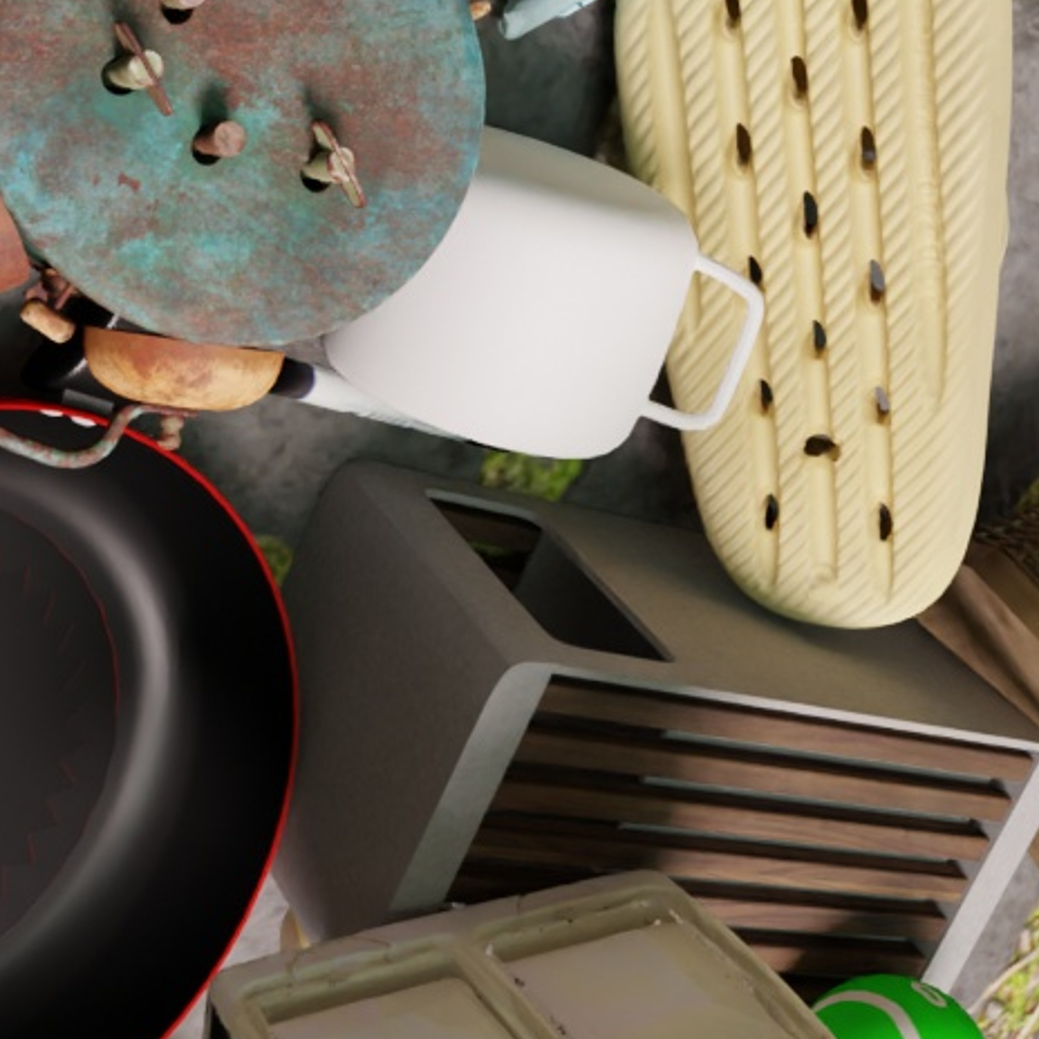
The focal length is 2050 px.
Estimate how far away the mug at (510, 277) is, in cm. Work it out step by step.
Endpoints: (375, 307), (721, 422)
Real span ≈ 10.0 cm
Apparent span = √((721 - 375)² + (422 - 307)²) = 365 px
Distance from the camera = focal length × real span / apparent span = 2050 × 10.0 / 365 = 56.2 cm
